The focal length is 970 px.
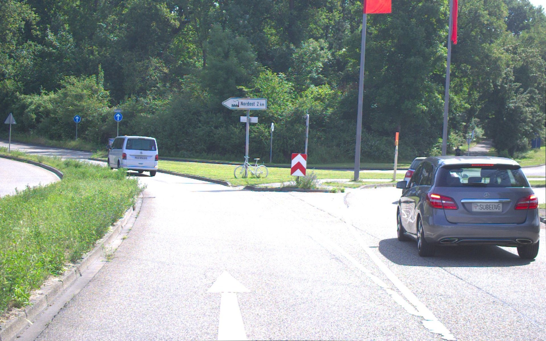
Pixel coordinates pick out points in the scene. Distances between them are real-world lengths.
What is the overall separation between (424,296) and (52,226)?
5.42 meters

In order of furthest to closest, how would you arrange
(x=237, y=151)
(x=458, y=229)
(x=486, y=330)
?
(x=237, y=151)
(x=458, y=229)
(x=486, y=330)

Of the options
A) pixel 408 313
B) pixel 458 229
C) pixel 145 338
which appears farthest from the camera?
pixel 458 229

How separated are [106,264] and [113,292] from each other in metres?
2.66

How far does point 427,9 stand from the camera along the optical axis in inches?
2966

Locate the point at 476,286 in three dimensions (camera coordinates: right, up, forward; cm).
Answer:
(249, -144, 1183)

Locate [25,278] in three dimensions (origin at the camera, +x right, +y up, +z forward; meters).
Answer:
(-2.30, -1.04, 9.12)

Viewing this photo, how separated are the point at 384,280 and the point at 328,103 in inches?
2527

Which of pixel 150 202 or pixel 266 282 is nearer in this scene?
pixel 266 282

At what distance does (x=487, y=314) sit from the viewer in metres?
9.55

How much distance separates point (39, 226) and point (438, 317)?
6.59 m

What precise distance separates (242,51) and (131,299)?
6788 cm

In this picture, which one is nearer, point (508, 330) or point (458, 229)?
point (508, 330)

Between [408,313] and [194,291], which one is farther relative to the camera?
[194,291]

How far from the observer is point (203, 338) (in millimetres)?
8083

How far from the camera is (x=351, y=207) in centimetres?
2643

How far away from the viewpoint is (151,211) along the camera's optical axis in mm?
23279

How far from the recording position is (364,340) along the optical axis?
26.8ft

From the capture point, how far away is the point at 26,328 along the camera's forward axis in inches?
320

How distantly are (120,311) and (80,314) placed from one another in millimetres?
418

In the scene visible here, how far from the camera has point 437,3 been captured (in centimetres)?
7641

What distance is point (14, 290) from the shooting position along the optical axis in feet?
26.0

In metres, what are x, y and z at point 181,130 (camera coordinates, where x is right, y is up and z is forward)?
(-7.11, 2.86, 76.98)
